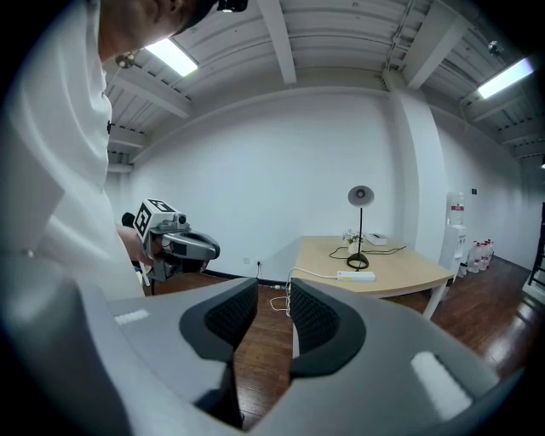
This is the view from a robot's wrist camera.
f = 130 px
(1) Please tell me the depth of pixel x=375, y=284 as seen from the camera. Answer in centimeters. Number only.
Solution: 48.1
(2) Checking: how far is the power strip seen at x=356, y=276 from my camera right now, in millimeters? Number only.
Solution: 543
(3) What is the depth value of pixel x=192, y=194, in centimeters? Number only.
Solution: 185.2
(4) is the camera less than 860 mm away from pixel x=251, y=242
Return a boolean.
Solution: False
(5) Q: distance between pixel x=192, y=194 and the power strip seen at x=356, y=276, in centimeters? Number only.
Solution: 224.9
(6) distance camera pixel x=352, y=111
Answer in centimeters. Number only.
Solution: 112.2
